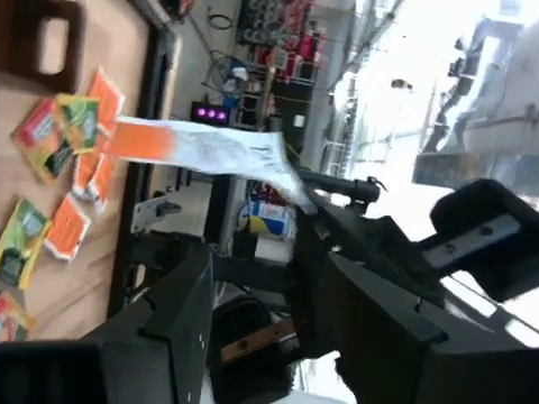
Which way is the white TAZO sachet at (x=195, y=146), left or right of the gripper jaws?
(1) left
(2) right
1
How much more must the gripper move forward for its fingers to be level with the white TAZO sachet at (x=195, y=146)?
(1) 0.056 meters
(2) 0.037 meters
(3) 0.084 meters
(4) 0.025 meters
2
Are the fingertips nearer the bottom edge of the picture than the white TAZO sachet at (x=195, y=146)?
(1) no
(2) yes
2
